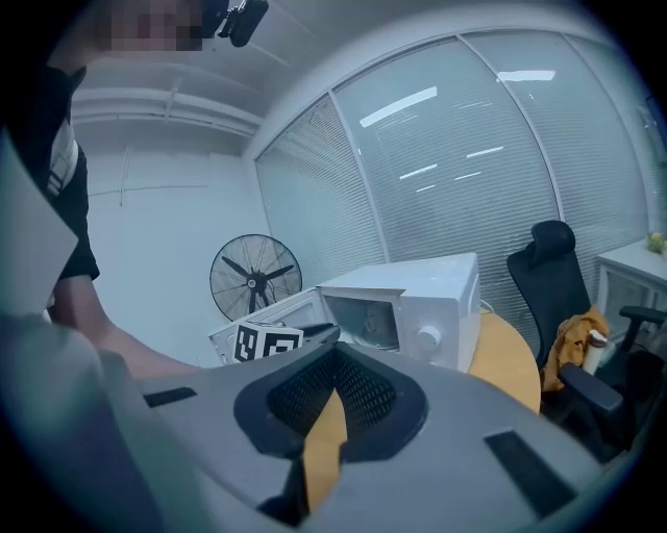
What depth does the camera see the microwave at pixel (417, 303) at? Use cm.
23.2cm.
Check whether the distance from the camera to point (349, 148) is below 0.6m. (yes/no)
No.
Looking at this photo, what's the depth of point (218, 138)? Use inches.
53.7in.
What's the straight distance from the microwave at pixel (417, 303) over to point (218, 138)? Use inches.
99.6in.
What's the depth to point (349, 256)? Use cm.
111.9cm.
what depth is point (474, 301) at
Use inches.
10.8in.
